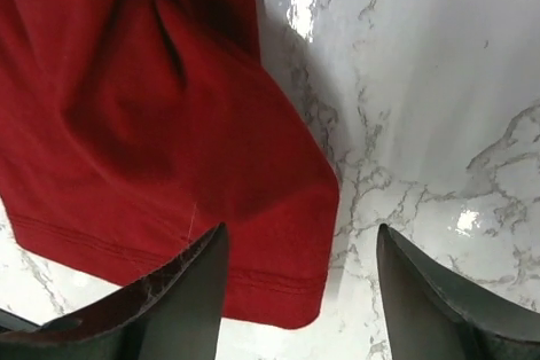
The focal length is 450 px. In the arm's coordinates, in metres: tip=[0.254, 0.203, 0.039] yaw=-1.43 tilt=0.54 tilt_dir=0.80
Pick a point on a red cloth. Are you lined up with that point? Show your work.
Red cloth: pixel (132, 126)
Going straight down, the gripper lands at: (315, 218)
Offset right in the image ≈ -0.056 m
Offset up in the image ≈ 0.035 m
Image right, in the arm's axes = (cos(yaw), sin(yaw)) = (cos(-1.43), sin(-1.43)) = (0.140, -0.990)
Image up, in the arm's axes = (-sin(yaw), cos(yaw)) = (0.990, 0.140)
Move = offset right × image right + offset up × image up = -0.056 × (0.140, -0.990) + 0.035 × (0.990, 0.140) = (0.027, 0.060) m
Goal = tip + move = (0.254, 0.203) + (0.027, 0.060) = (0.281, 0.263) m
Length of the move = √(0.027² + 0.060²) = 0.066 m
Lined up (within 0.02 m)? 0.066 ≥ 0.02, so no
